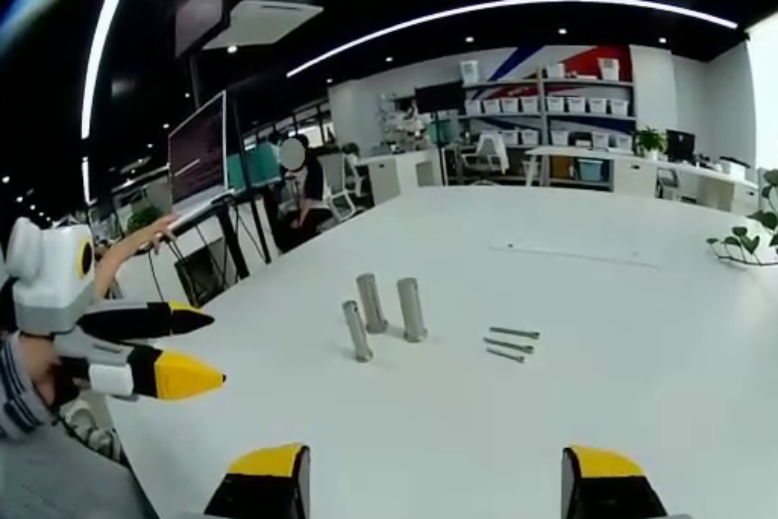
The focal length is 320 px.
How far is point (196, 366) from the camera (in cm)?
16.9
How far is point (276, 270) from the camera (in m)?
0.593
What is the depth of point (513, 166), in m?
4.788
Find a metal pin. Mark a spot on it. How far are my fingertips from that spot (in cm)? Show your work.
Where the fingertips would meet: at (427, 456), depth: about 12.5 cm
Metal pin: at (376, 323), depth: about 35.5 cm
Ahead = object depth - fingertip depth = 35.5 - 12.5 = 23.0 cm
Right of the fingertips: about -4.9 cm
Down from the fingertips: about -4.6 cm
Total distance = sqrt(ahead^2 + right^2 + down^2) = sqrt(23.0^2 + (-4.9)^2 + (-4.6)^2) = 24.0 cm
